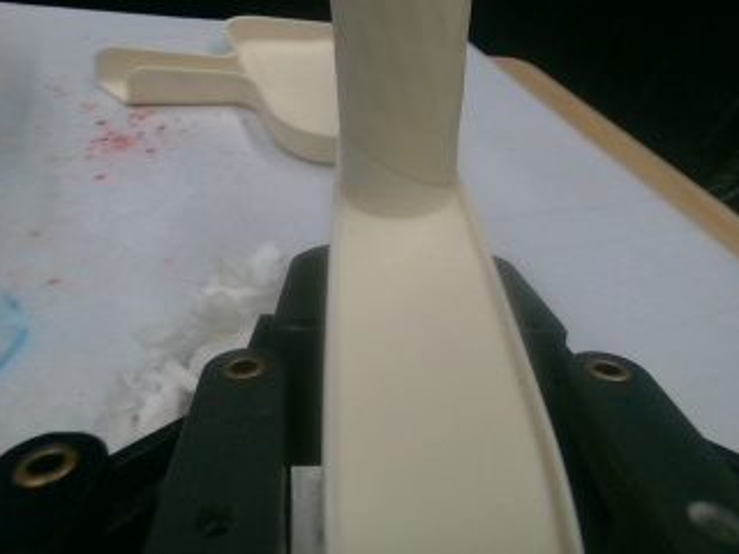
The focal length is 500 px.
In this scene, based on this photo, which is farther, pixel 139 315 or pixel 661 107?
pixel 661 107

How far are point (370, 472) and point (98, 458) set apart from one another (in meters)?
0.033

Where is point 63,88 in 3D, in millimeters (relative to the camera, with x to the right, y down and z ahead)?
(-174, -107, 279)

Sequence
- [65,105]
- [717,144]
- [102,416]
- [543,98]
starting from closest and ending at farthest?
[102,416] < [65,105] < [543,98] < [717,144]

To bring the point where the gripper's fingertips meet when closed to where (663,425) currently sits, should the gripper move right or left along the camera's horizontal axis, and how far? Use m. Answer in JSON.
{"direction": "right", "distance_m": 0.030}

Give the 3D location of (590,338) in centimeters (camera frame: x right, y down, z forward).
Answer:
(9.9, 2.8, 22.8)

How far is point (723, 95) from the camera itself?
1387mm

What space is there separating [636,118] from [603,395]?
155.7cm

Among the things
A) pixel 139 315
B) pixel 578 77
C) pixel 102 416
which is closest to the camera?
pixel 102 416

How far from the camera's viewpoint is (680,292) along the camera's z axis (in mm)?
270

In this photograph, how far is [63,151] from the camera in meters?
0.240

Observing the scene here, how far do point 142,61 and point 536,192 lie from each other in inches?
9.70

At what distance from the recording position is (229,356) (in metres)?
0.076

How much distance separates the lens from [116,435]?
0.485ft

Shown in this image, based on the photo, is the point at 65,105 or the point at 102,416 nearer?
the point at 102,416

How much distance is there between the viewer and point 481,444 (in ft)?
0.219

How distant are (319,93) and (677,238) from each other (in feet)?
0.810

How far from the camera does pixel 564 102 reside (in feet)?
1.575

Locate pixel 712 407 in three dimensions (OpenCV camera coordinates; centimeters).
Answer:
(14.4, 5.5, 21.3)

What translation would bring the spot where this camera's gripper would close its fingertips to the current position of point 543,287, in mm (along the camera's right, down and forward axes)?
(79, -1, 134)

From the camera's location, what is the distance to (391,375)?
7.4cm

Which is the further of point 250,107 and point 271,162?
point 250,107

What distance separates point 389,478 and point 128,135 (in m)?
0.257

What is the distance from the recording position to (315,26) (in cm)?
39.7

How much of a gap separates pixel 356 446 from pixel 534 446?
0.076 feet

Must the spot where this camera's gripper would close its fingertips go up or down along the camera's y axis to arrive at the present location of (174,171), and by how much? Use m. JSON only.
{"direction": "up", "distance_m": 0.059}

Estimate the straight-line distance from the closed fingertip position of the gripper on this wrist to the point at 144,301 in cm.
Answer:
11.8
